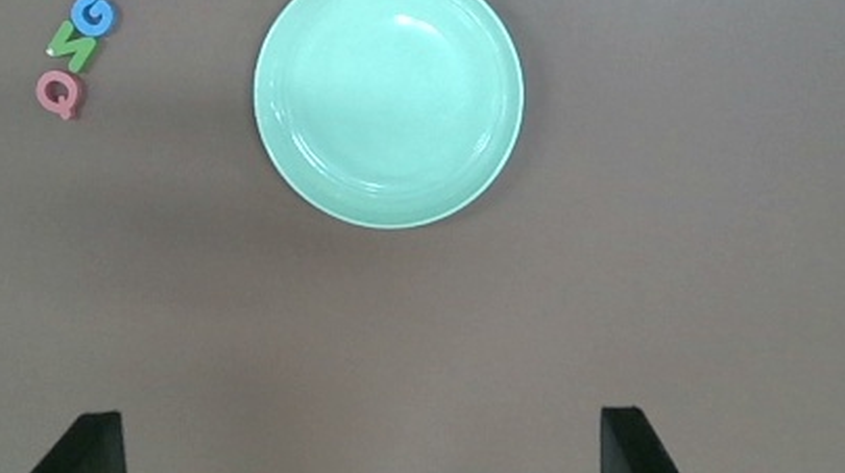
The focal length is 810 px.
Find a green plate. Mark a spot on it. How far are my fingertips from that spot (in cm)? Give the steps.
Where the fingertips would meet: pixel (362, 421), depth ≈ 16.4 cm
Green plate: pixel (387, 96), depth ≈ 61.6 cm
Ahead = object depth − fingertip depth = 61.6 − 16.4 = 45.2 cm
Right of the fingertips ≈ -1.1 cm
Down from the fingertips ≈ -8.4 cm
Distance = √(ahead² + right² + down²) = √(45.2² + (-1.1)² + (-8.4)²) = 46.0 cm
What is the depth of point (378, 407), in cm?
66.2
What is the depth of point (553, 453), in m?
0.662
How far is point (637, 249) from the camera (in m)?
0.631
